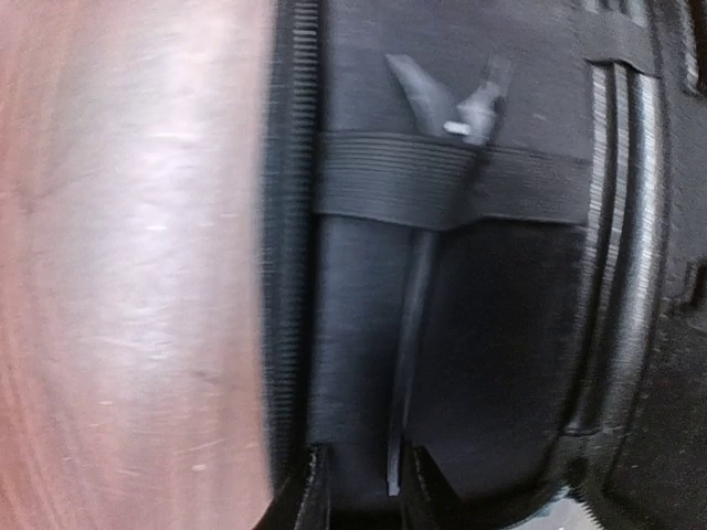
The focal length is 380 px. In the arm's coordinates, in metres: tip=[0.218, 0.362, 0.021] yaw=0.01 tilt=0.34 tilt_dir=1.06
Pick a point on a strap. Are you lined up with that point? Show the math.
Strap: pixel (401, 179)
Where the gripper would land: (360, 449)
Offset right in the picture ≈ 0.011 m
Offset up in the picture ≈ 0.074 m
Picture right, in the arm's axes = (cos(yaw), sin(yaw)) = (cos(0.01), sin(0.01)) = (1.000, 0.010)
Picture up, in the arm's axes = (-sin(yaw), cos(yaw)) = (-0.010, 1.000)
Move = offset right × picture right + offset up × picture up = 0.011 × (1.000, 0.010) + 0.074 × (-0.010, 1.000) = (0.010, 0.074) m
Goal = tip + move = (0.218, 0.362) + (0.010, 0.074) = (0.228, 0.436) m
Distance to move = √(0.010² + 0.074²) = 0.075 m
Lined up (within 0.02 m)? 0.075 ≥ 0.02, so no
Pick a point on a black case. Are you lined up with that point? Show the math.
Black case: pixel (560, 367)
Where the gripper would land: (360, 449)
Offset right in the picture ≈ 0.065 m
Offset up in the picture ≈ 0.017 m
Picture right, in the arm's axes = (cos(yaw), sin(yaw)) = (cos(0.01), sin(0.01)) = (1.000, 0.010)
Picture up, in the arm's axes = (-sin(yaw), cos(yaw)) = (-0.010, 1.000)
Move = offset right × picture right + offset up × picture up = 0.065 × (1.000, 0.010) + 0.017 × (-0.010, 1.000) = (0.065, 0.018) m
Goal = tip + move = (0.218, 0.362) + (0.065, 0.018) = (0.283, 0.380) m
Distance to move = √(0.065² + 0.018²) = 0.067 m
Lined up (within 0.02 m)? 0.067 ≥ 0.02, so no
